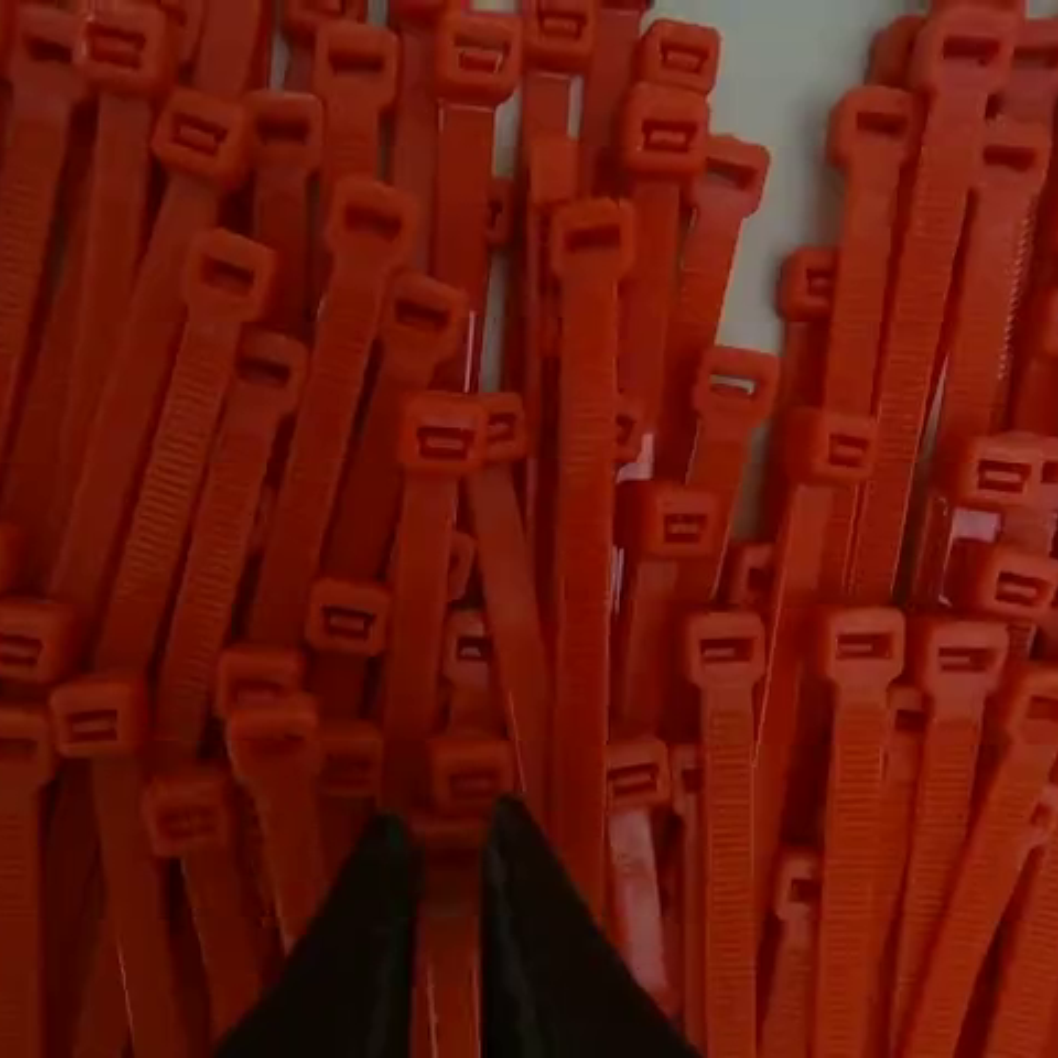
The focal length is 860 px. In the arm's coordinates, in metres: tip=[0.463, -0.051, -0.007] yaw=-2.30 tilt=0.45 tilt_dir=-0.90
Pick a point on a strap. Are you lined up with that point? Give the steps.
Strap: at (594, 232)
Where the gripper would land: (447, 843)
Gap right in the picture ≈ 0.017 m
Gap up in the picture ≈ 0.068 m
Picture right, in the arm's axes = (cos(yaw), sin(yaw)) = (cos(-2.30), sin(-2.30)) = (-0.666, -0.746)
Picture up, in the arm's axes = (-sin(yaw), cos(yaw)) = (0.746, -0.666)
Move = gap right × picture right + gap up × picture up = 0.017 × (-0.666, -0.746) + 0.068 × (0.746, -0.666) = (0.039, -0.058) m
Target = tip + move = (0.463, -0.051) + (0.039, -0.058) = (0.502, -0.109) m
Length of the move = √(0.039² + (-0.058)²) = 0.070 m
Lined up (within 0.02 m)? 0.070 ≥ 0.02, so no
